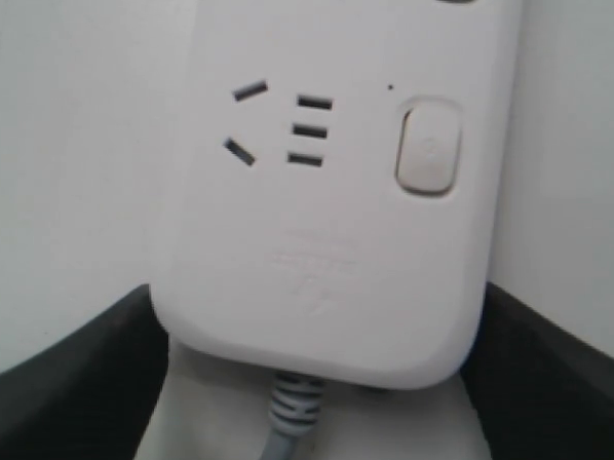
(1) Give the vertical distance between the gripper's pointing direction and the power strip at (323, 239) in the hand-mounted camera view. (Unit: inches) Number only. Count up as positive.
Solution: 1.1
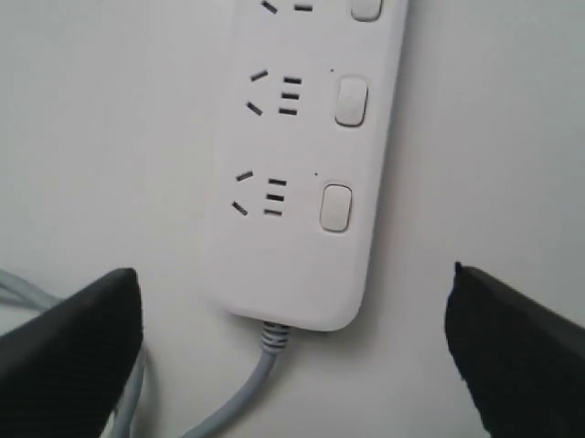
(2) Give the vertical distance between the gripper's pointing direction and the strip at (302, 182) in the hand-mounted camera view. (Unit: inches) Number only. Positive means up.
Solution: 0.6
